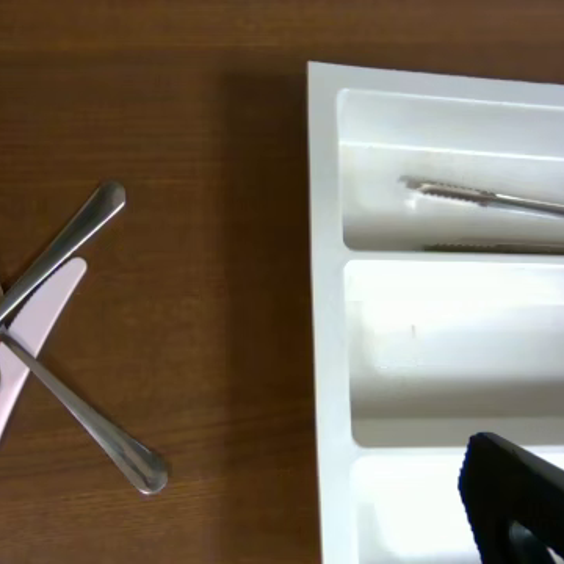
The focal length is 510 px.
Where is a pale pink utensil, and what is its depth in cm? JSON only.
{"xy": [33, 321], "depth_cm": 29.1}
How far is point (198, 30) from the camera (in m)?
0.350
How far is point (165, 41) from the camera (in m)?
0.345
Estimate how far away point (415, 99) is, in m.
0.297
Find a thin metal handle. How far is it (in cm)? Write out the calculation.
Position in the image: (138, 462)
Edges: (11, 335), (162, 487)
Size in pixels = √((162 - 11)² + (487 - 335)²) = 214 px
Physical size ≈ 12.0 cm
Distance = focal length × physical size / size in pixels = 510 × 12.0 / 214 = 28.6 cm
